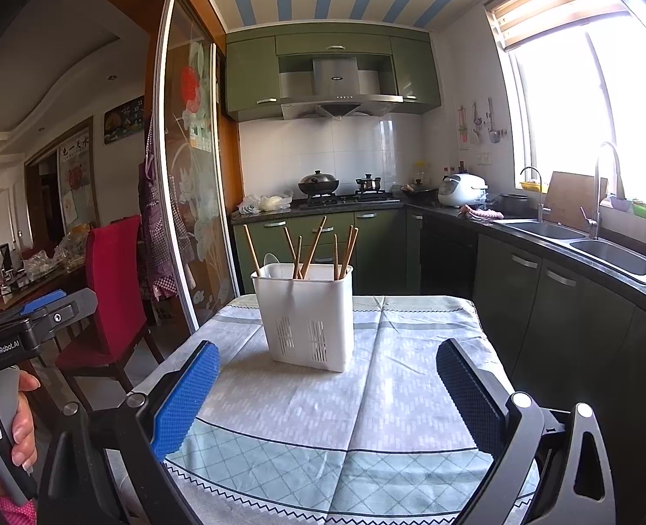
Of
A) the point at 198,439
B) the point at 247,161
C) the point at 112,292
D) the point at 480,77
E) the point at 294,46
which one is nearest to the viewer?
the point at 198,439

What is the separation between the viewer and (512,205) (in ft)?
4.033

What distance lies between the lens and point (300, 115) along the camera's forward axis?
2.085m

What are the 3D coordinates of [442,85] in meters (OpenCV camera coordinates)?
(1.012, -1.522, 1.753)

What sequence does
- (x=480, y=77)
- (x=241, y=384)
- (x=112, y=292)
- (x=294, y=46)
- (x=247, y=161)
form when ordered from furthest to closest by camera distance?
(x=247, y=161) > (x=294, y=46) > (x=480, y=77) > (x=112, y=292) > (x=241, y=384)

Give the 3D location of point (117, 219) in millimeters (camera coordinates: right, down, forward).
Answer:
(-2232, -489, 2249)

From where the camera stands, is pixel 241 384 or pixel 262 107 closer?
pixel 241 384

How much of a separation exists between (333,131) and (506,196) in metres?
1.583

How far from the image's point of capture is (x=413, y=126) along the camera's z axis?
2.257 meters

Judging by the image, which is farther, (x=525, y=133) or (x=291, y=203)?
(x=291, y=203)

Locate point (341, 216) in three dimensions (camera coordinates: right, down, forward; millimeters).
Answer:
(133, -328, 1898)

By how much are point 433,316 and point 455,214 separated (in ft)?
3.156

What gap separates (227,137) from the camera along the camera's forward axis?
1935 millimetres

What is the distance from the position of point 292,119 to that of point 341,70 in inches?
25.10

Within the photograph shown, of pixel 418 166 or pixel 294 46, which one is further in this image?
pixel 418 166

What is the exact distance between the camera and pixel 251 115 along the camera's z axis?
77.80 inches

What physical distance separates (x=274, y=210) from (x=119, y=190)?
1.858 meters

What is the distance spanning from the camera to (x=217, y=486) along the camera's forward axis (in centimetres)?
20.2

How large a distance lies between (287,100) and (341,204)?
895mm

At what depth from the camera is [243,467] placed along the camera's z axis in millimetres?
233

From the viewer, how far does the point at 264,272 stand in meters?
0.424

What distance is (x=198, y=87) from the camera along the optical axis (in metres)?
1.192

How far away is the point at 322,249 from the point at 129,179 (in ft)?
7.158
